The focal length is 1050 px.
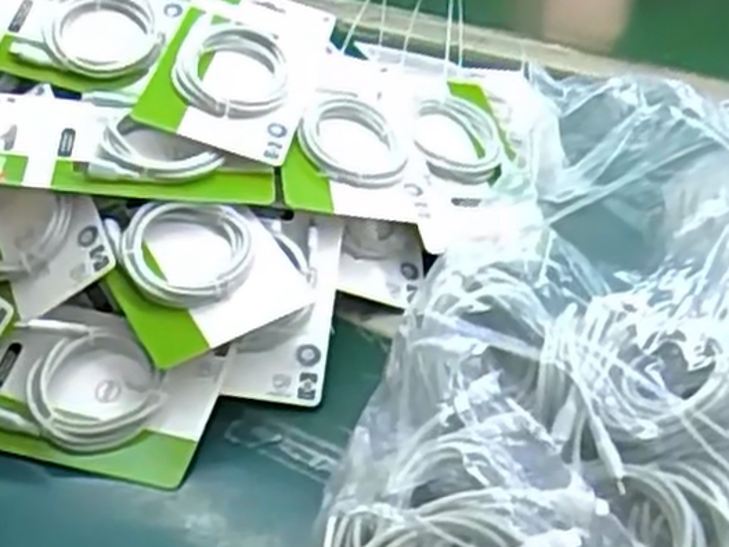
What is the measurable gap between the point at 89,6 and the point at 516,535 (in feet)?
1.635

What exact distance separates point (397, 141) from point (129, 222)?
0.671 feet

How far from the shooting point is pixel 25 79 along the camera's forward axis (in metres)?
0.731

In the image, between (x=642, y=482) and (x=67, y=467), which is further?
(x=67, y=467)

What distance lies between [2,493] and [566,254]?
331mm

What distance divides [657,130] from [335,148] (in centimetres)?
21.5

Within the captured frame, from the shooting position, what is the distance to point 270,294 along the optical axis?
0.622m

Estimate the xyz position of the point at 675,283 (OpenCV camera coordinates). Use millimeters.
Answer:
(162, 5, 558)

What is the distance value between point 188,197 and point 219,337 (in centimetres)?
10.4

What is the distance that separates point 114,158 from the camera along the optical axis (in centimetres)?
65.6

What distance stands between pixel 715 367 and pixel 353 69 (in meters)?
0.386

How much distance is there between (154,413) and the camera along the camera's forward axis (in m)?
0.588

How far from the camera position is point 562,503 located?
480mm

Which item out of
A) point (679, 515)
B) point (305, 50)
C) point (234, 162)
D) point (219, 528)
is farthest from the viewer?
point (305, 50)

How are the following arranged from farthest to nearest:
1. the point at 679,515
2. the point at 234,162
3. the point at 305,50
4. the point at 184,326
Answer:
the point at 305,50
the point at 234,162
the point at 184,326
the point at 679,515

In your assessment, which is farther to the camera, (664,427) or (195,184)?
(195,184)

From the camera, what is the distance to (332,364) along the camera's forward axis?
66.1cm

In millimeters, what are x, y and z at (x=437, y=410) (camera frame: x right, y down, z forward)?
(36, 67, 519)

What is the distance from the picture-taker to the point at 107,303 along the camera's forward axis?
2.109 feet

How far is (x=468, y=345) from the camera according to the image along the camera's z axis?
516mm

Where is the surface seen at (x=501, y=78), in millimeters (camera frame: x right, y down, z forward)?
(131, -187, 1019)

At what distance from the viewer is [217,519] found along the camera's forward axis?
54.7 centimetres
